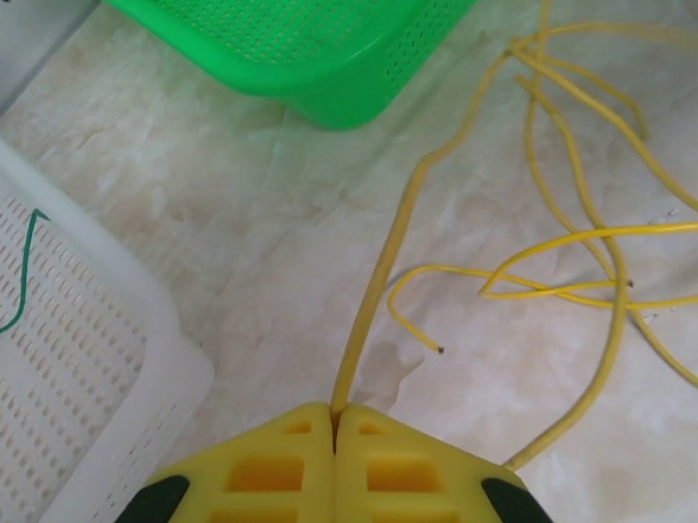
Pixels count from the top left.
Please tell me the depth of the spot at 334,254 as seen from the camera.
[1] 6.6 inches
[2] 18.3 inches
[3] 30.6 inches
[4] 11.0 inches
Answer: [4]
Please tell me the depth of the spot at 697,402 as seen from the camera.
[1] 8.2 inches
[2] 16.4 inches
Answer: [1]
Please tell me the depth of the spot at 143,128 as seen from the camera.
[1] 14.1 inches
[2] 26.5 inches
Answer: [1]
